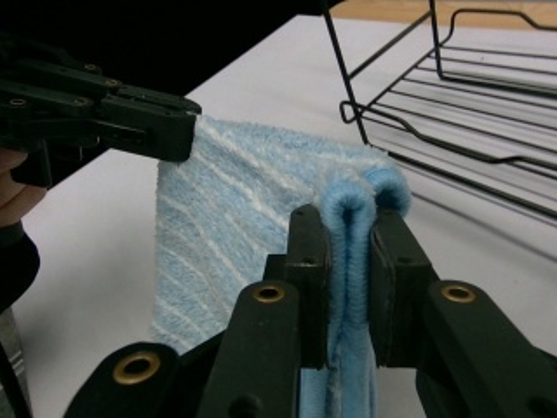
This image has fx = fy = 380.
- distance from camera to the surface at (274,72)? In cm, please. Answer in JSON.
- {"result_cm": 48.2}
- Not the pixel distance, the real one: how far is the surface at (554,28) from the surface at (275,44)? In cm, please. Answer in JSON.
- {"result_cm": 34.9}
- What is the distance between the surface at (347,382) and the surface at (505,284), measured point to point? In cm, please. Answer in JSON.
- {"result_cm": 14.8}
